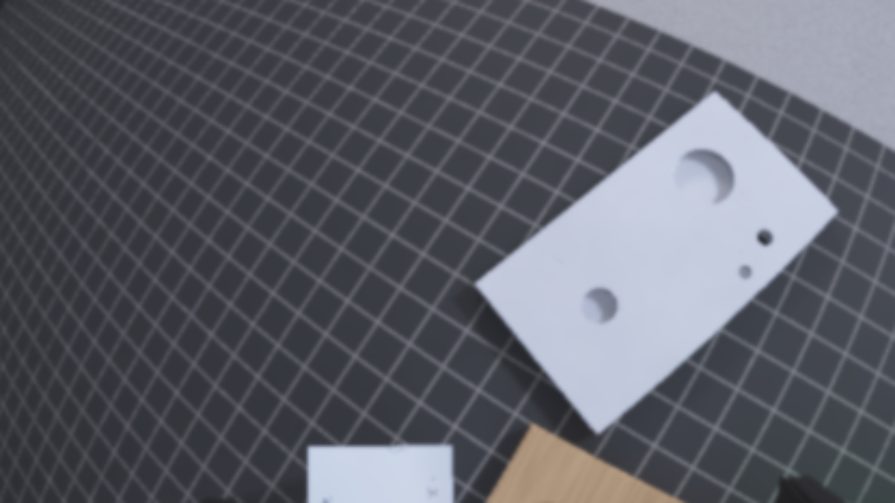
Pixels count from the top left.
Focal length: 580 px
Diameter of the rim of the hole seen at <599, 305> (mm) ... 18
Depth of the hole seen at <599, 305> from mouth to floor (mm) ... 6
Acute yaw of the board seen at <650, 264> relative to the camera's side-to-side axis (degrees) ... 36
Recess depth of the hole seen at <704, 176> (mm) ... 7
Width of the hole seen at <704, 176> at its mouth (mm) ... 32
